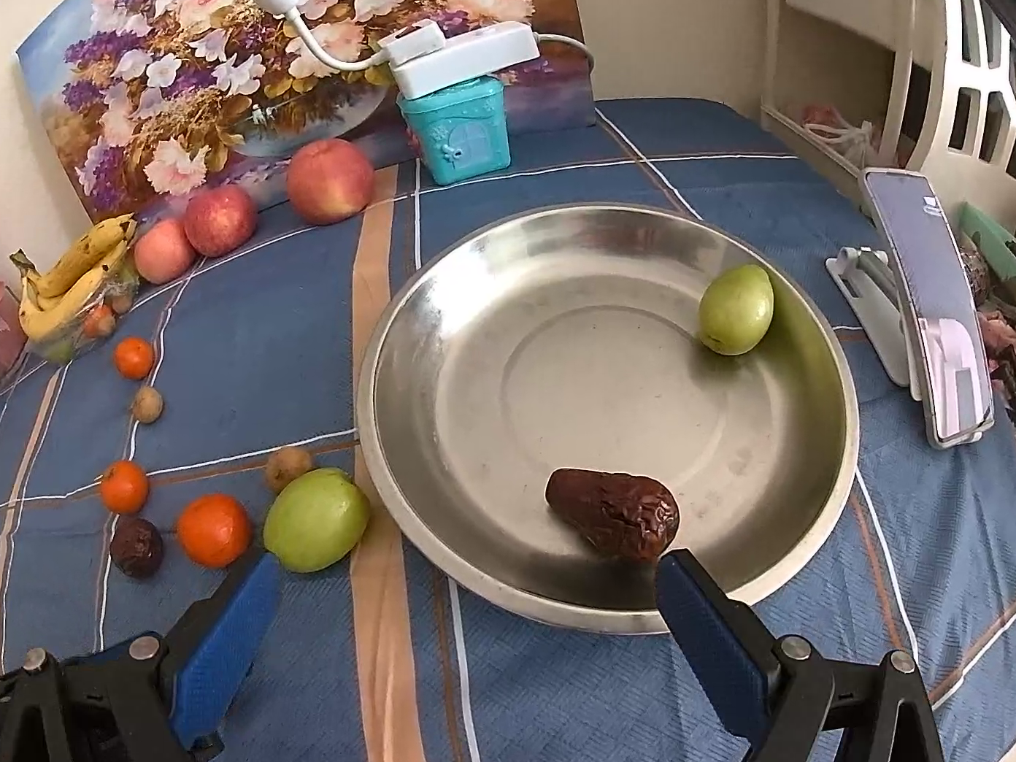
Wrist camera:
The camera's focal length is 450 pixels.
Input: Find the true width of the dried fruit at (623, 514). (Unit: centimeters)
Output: 3.1cm
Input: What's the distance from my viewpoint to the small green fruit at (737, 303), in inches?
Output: 7.2in
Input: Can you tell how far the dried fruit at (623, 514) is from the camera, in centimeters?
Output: 14.9cm
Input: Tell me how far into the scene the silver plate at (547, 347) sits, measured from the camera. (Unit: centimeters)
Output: 23.1cm
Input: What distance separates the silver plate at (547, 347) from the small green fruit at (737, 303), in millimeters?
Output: 102mm
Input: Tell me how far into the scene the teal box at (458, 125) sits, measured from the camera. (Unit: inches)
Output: 11.7in
